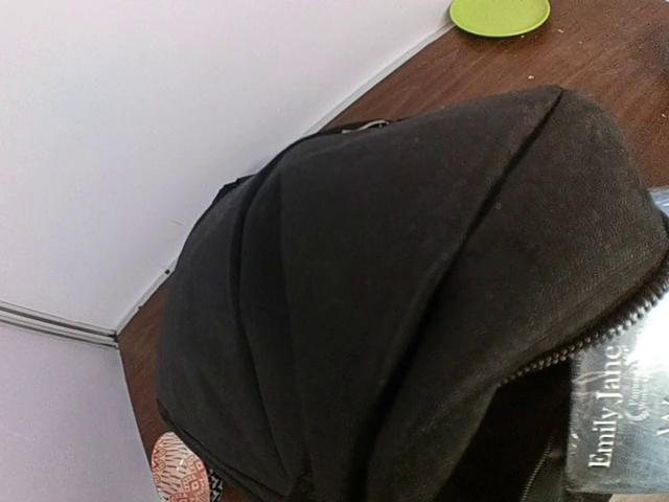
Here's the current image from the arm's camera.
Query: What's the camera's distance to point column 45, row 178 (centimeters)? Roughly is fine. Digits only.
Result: 34
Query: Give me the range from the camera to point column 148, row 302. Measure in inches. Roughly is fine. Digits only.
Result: 22
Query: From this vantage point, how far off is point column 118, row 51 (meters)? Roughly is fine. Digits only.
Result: 0.29
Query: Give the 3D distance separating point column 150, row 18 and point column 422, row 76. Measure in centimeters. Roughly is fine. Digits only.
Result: 35
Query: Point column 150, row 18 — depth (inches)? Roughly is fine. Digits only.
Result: 11
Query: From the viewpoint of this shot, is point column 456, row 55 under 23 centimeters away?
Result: no
